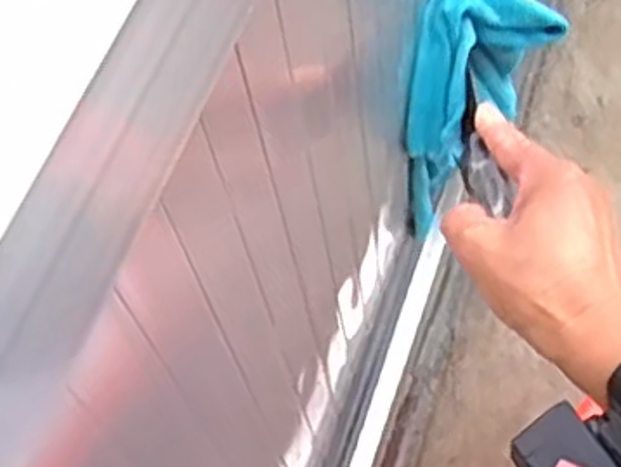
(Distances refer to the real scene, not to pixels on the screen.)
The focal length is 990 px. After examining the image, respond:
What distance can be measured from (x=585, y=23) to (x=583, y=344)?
0.46 meters

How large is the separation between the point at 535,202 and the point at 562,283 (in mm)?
44

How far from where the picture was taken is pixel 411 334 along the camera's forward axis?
0.64 m

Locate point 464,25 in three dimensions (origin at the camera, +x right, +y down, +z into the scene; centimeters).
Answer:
(8.2, -11.1, 52.9)

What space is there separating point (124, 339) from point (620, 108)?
17.38 inches

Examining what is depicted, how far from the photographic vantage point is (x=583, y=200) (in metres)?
0.45

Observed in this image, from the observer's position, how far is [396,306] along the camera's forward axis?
62.7 cm

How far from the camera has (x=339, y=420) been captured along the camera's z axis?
56.6 centimetres

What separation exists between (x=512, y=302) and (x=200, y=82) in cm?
25.2

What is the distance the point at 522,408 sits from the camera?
64.9cm

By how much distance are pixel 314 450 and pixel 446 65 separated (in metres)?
0.22

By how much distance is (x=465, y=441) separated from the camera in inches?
25.15

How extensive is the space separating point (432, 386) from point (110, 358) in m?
0.22

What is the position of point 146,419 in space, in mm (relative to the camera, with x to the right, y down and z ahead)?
(-86, 99, 537)

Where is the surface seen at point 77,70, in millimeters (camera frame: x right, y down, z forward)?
(-40, -28, 179)

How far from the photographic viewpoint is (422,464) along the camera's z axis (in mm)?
629

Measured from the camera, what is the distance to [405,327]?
63.8cm

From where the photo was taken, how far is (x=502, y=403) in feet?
2.14
